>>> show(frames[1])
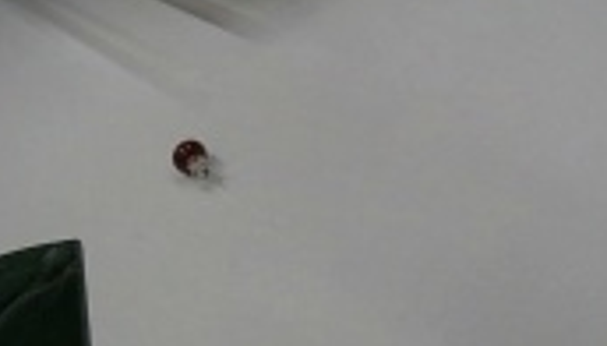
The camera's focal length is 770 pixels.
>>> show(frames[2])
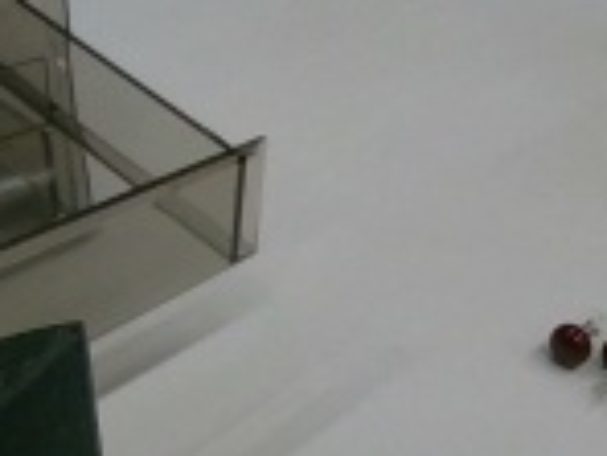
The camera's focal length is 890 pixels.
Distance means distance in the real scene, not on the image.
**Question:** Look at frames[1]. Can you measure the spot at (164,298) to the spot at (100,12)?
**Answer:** 18.9 cm

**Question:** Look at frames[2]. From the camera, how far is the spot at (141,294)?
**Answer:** 18.1 cm

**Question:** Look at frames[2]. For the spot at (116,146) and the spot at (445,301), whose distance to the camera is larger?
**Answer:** the spot at (445,301)

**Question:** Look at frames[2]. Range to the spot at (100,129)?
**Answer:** 21.0 cm

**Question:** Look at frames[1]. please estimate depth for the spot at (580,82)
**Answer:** 24.4 cm

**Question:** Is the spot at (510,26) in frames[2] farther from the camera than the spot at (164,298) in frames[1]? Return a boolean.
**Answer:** true

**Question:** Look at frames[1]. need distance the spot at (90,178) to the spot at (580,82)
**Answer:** 17.0 cm

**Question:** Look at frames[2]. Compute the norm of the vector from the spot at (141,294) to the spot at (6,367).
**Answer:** 10.4 cm

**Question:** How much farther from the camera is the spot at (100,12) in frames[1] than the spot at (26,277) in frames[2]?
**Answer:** 21.3 cm

